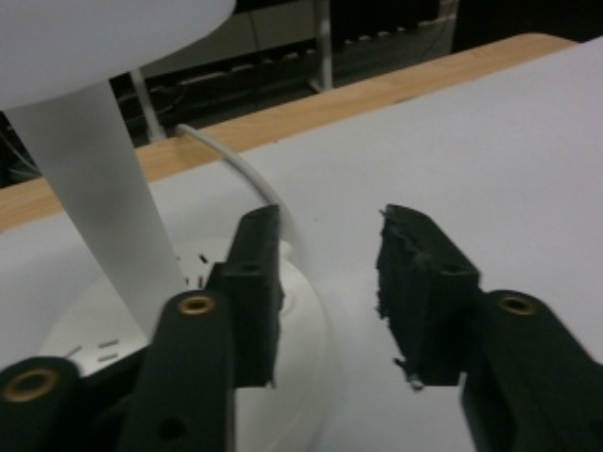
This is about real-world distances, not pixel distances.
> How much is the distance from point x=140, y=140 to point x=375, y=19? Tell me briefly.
121.6 centimetres
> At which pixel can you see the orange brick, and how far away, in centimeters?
I can't see the orange brick here.
